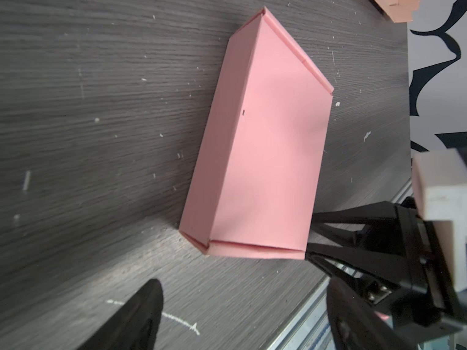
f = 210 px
What is the lateral distance, with direction, from the gripper tips to the pink die-cut paper box blank near (249,201)? (in millimeters) Leave out the unit. Positive means right. +7
How deep is the pink die-cut paper box blank near (249,201) relative to the fingertips, in the gripper's pointing direction? (in millimeters) Leave out the unit. 53
